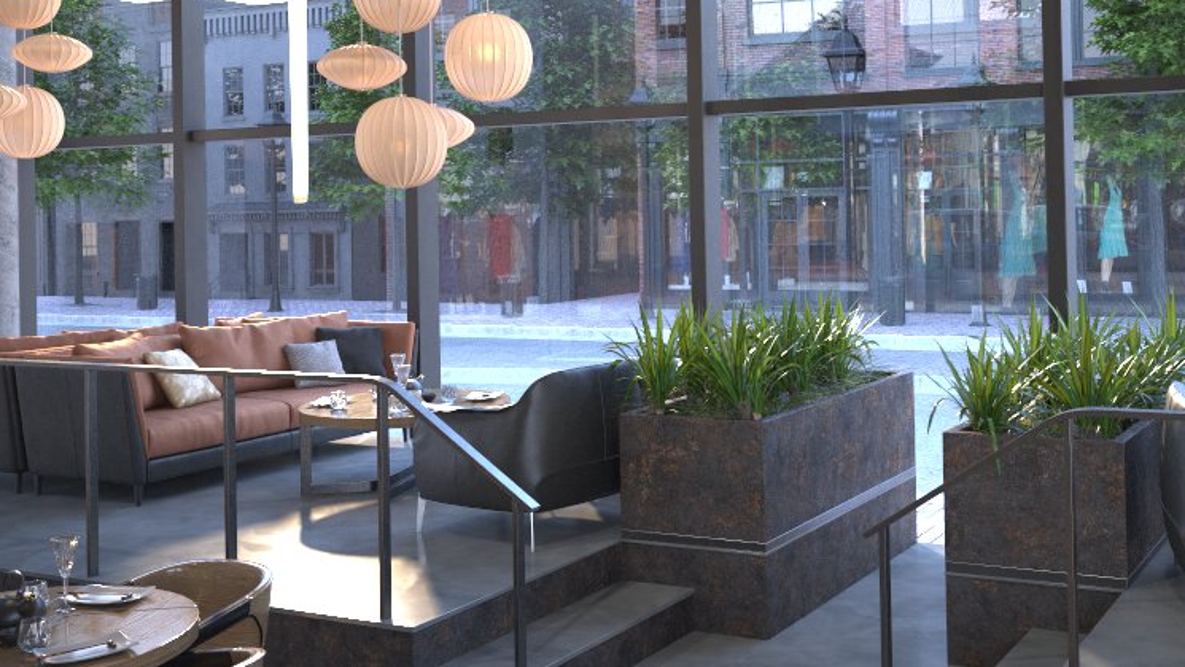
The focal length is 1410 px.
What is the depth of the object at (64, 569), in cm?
441.5
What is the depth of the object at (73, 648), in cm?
395.3
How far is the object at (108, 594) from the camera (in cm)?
453.9
